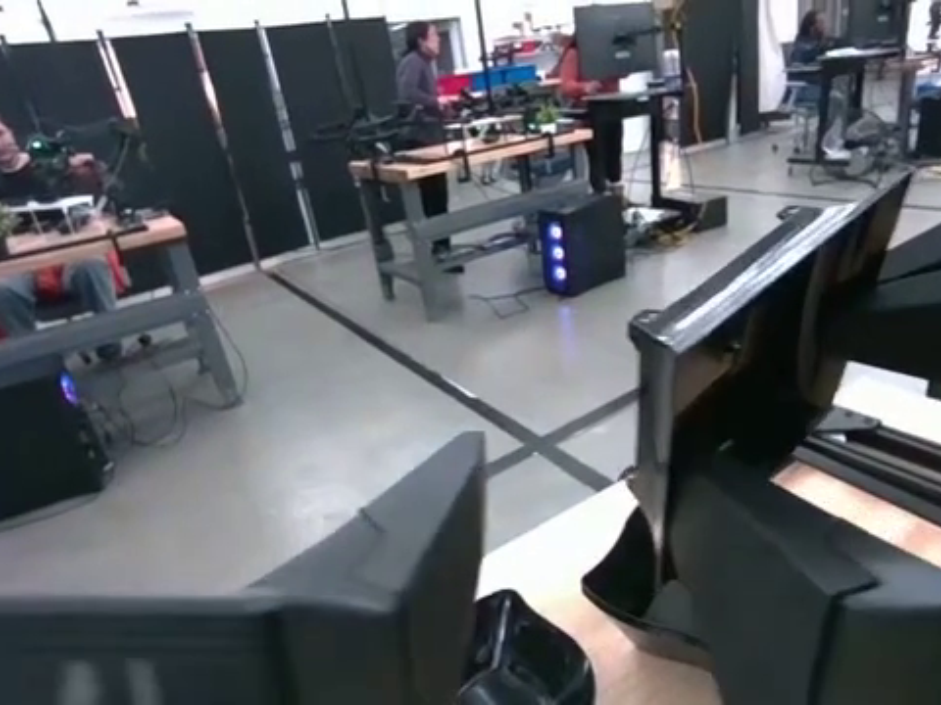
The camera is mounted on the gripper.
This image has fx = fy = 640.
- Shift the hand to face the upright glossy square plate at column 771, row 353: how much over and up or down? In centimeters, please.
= right 3.3; up 1.7
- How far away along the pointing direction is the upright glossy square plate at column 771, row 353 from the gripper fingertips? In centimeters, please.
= 1.0
